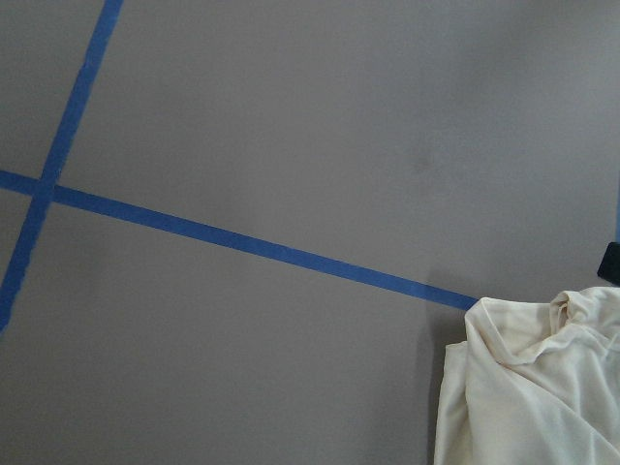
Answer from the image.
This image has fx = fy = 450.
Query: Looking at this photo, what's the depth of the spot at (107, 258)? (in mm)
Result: 257 mm
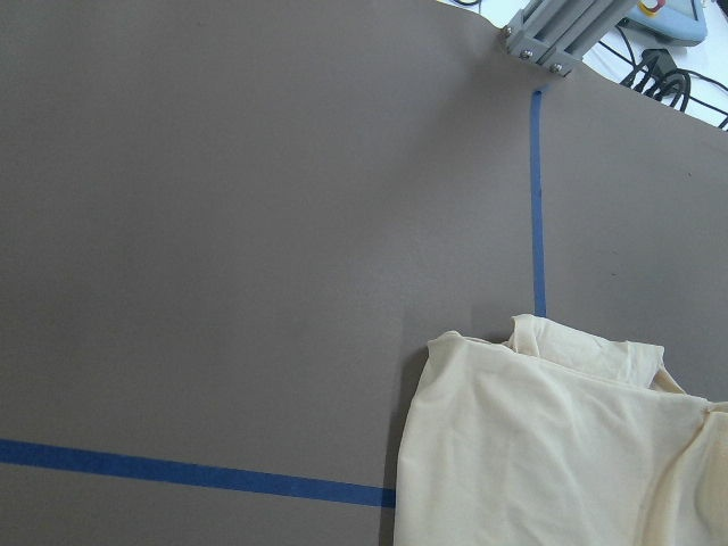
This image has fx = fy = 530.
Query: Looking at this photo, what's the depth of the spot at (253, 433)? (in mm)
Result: 282 mm
